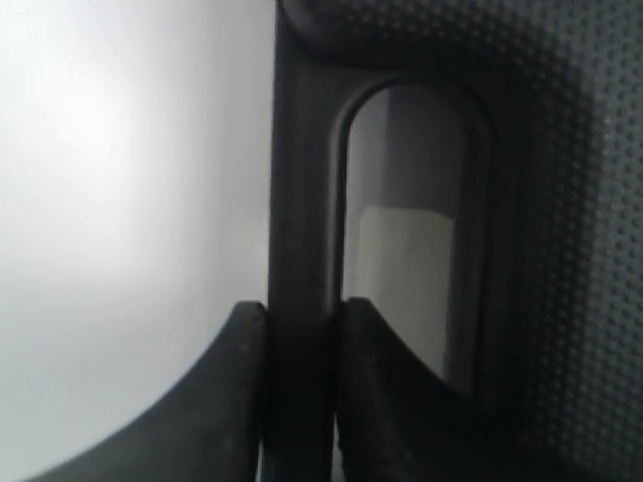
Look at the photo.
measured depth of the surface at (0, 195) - 14.9 centimetres
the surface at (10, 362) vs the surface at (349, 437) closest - The surface at (349, 437)
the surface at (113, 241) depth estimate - 15.1 centimetres
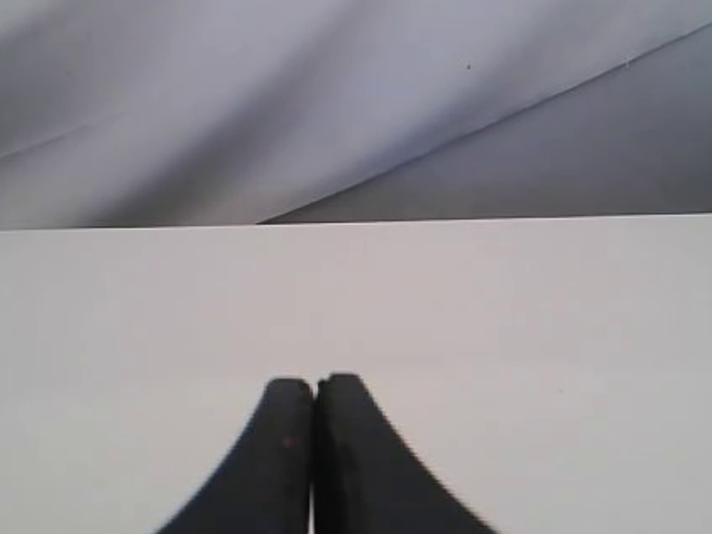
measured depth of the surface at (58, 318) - 56.3 centimetres
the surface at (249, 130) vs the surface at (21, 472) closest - The surface at (21, 472)
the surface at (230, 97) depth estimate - 88.2 centimetres
